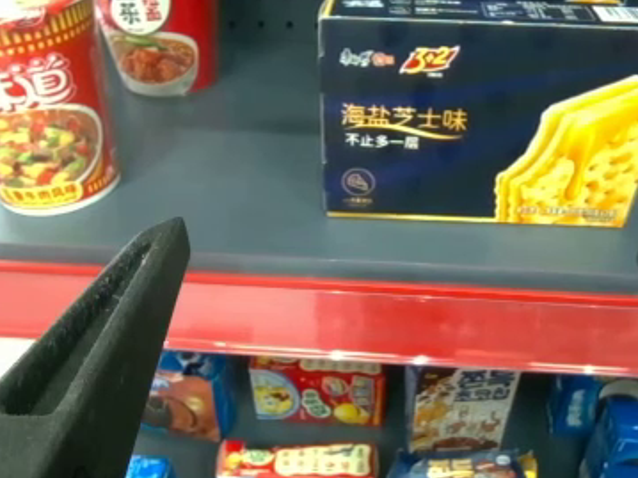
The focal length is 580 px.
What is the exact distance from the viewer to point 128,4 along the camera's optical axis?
0.385 metres

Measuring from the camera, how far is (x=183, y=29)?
0.399m

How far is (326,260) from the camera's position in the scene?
0.898 ft

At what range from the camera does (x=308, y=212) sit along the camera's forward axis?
306 millimetres

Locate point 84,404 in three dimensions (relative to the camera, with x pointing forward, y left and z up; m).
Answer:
(0.083, 0.033, -0.023)

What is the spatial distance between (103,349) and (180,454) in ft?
1.942

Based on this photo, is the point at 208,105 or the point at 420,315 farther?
the point at 208,105

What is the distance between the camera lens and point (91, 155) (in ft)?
1.020

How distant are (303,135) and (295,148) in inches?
0.61

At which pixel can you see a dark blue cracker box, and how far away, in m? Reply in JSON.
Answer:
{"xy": [500, 116], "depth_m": 0.260}

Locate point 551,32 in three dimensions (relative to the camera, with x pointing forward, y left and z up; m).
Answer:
(0.234, -0.095, 0.084)

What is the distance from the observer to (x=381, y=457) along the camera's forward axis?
618 millimetres

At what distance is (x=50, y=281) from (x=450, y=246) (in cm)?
19.4

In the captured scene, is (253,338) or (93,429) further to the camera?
(253,338)

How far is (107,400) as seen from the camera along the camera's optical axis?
0.090m

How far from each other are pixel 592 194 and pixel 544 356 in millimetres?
83

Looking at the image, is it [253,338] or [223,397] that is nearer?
[253,338]

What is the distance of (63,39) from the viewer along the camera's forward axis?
0.890ft
